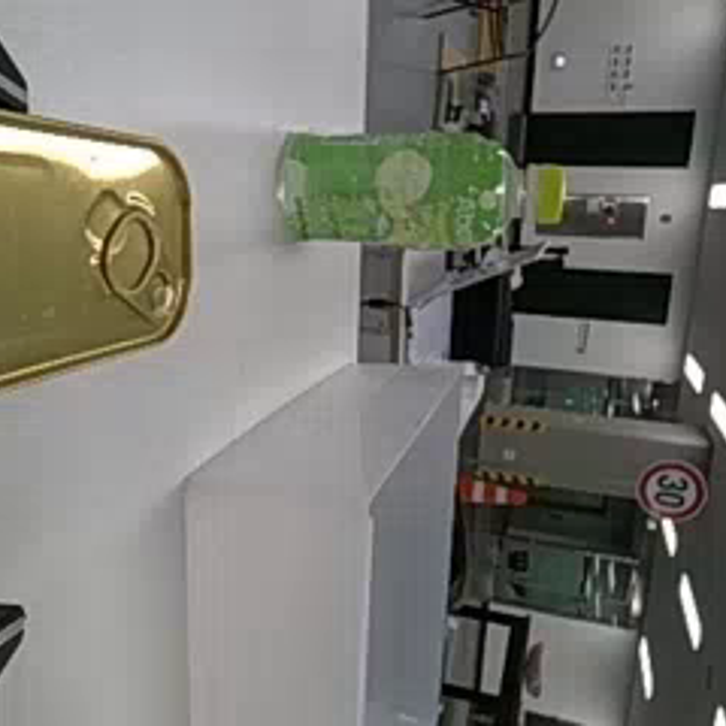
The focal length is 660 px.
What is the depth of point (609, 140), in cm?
818.4
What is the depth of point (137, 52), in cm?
24.3
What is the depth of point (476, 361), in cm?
150.0
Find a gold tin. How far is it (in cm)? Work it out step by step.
Pixel: (16, 246)
Endpoints: (9, 114), (21, 383)
Size in the image = sqrt((21 - 9)^2 + (383 - 114)^2) = 269 px
True size: about 5.7 cm
Depth = focal length * true size / size in the image = 660 * 5.7 / 269 = 14.0 cm
